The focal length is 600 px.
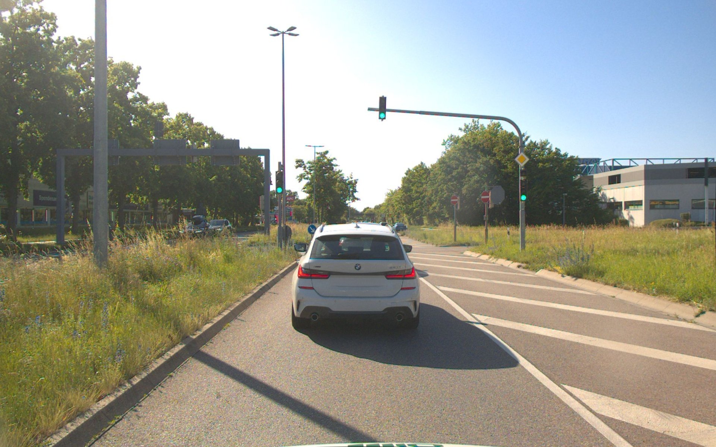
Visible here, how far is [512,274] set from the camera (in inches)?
706

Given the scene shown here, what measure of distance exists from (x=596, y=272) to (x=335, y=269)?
9788 mm

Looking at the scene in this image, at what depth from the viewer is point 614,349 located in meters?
7.41

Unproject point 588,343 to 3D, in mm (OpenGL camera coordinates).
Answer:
(2871, -1512, -7706)

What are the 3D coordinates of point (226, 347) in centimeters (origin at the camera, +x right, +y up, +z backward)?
(-165, -147, -726)

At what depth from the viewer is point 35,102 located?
4010 cm

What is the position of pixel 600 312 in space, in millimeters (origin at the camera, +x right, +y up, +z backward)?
(4113, -1536, -10464)

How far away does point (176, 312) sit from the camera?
7.81 meters

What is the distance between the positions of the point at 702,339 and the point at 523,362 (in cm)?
308

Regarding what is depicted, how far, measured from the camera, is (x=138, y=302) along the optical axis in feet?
27.7

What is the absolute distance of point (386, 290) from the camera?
7703mm

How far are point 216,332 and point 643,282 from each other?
945 centimetres

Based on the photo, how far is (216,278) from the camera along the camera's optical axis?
11.3 meters

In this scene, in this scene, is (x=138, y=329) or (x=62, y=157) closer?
(x=138, y=329)

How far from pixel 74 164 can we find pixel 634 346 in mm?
45016

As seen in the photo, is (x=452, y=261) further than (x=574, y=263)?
Yes

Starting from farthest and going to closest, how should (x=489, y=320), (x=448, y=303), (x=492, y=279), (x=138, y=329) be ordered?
(x=492, y=279)
(x=448, y=303)
(x=489, y=320)
(x=138, y=329)

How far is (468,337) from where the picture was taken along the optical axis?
8.02 m

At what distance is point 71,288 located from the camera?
783 cm

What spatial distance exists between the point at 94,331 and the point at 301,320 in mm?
2678

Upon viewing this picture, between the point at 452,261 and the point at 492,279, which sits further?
the point at 452,261

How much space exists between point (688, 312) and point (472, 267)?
10.2 m

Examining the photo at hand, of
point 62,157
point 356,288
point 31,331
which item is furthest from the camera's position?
point 62,157
